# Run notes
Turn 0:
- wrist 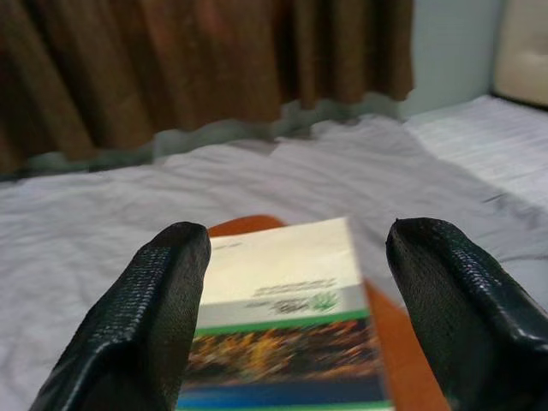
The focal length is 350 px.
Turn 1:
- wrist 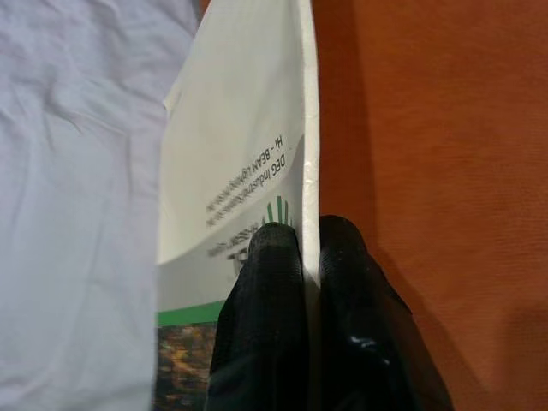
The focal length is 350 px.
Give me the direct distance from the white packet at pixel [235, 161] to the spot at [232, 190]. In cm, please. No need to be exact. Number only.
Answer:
1
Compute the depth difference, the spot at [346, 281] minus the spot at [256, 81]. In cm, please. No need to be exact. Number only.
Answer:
-7
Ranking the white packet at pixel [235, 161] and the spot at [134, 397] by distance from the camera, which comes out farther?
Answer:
spot at [134, 397]
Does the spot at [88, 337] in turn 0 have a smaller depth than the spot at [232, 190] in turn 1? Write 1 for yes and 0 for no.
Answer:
1
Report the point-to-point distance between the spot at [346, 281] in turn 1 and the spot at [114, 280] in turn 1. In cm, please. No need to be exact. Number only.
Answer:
23
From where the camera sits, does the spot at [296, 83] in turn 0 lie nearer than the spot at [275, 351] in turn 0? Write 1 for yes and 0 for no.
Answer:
0
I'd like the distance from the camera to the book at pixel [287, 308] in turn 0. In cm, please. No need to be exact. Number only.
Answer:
34
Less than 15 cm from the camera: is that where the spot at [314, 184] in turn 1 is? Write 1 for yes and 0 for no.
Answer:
1
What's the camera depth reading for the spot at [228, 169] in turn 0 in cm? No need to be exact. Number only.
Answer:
92
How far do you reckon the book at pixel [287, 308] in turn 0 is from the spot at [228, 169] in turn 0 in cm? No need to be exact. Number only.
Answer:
63
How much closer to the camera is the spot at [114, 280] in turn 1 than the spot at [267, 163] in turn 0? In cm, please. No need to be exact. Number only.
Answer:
67
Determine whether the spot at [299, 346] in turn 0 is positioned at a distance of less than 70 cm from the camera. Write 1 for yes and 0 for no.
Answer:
1
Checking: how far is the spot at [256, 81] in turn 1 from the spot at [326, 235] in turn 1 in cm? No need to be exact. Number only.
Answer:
8
